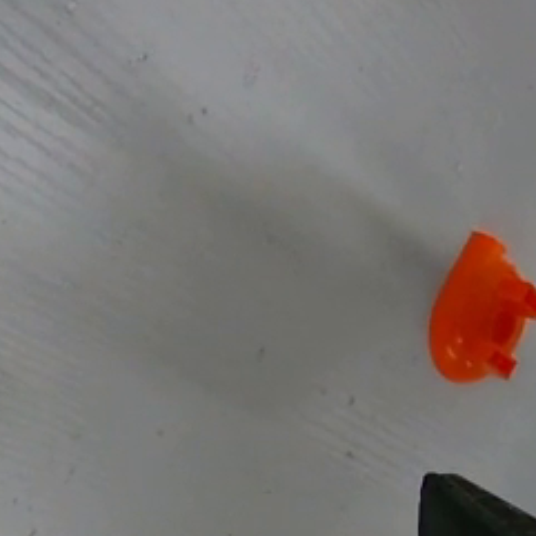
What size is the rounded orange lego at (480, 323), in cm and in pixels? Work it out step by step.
Actual span ≈ 4.5 cm
Opposite edges: (451, 379), (512, 266)
Span in the image = √((512 - 451)² + (379 - 266)²) = 128 px
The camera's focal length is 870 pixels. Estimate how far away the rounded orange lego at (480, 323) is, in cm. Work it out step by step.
Depth = focal length · actual span / span in the image = 870 · 4.5 / 128 = 30.6 cm
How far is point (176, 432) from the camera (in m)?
0.260
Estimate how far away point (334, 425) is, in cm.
29.3
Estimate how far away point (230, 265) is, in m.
0.252
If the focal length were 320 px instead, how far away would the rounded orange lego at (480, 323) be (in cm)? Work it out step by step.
Depth = focal length · actual span / span in the image = 320 · 4.5 / 128 = 11.2 cm
